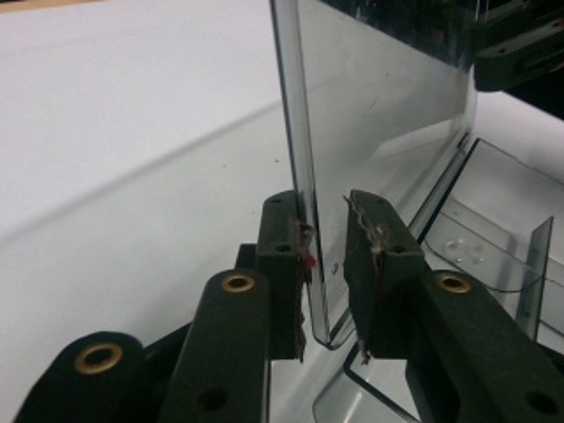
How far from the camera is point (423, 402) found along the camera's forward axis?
0.066 meters

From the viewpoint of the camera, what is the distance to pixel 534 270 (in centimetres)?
19.4

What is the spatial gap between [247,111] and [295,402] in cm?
18.9

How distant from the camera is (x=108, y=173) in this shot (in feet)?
0.636

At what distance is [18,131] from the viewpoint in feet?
0.654

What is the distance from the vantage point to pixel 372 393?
97 millimetres

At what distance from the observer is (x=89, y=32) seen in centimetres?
28.8

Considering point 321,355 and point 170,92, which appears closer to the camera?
point 321,355

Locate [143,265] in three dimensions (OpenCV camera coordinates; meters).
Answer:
(-0.059, 0.023, 0.163)

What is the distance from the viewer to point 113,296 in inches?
5.90

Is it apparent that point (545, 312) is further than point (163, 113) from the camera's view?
No

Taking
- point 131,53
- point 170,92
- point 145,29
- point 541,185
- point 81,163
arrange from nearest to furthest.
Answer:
point 81,163 < point 541,185 < point 170,92 < point 131,53 < point 145,29

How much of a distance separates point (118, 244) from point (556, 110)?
0.476 meters

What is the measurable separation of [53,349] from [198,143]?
0.436ft

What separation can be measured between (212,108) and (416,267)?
0.696ft

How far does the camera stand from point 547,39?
182mm

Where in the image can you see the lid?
[381,97]

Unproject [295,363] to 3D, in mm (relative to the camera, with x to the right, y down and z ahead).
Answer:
(5, 59, 149)
